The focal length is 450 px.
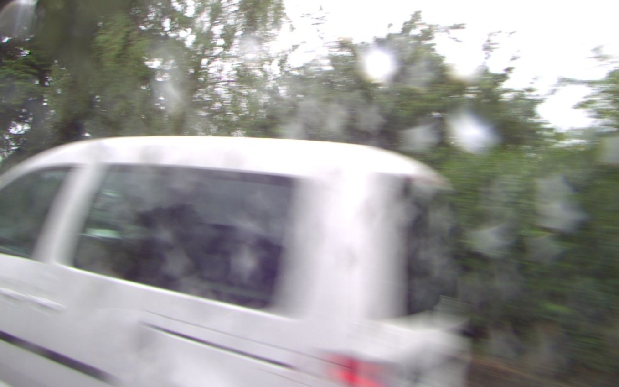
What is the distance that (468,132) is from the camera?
9396mm

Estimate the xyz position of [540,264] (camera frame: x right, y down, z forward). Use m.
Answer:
(2.49, 0.74, 4.93)

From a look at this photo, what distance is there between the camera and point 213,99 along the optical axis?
9.21 m

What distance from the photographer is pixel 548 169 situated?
584cm

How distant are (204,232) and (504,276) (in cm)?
413

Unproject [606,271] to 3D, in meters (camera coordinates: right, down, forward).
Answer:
(2.98, 0.76, 4.63)

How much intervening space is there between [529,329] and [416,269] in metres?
3.15

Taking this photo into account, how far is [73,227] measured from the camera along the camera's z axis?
90.1 inches

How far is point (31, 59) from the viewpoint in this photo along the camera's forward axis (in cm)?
1147

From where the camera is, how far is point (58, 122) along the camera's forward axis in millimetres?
9631

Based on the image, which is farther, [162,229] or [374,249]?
[162,229]

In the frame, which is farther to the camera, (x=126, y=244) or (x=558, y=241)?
(x=558, y=241)

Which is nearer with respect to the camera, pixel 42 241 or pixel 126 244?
pixel 42 241

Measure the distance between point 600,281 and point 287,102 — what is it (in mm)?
4389

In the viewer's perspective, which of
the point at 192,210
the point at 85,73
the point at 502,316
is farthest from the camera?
the point at 85,73

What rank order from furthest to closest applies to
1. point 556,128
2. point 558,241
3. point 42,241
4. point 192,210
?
1. point 556,128
2. point 558,241
3. point 42,241
4. point 192,210

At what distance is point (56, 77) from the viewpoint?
9694 millimetres

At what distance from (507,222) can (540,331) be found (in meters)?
1.17

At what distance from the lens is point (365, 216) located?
1551mm

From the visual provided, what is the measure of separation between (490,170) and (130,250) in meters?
4.47

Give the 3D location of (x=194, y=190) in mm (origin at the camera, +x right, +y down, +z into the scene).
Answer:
(-542, -14, 2091)

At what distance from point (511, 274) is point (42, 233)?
4.72m

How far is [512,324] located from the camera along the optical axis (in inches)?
206
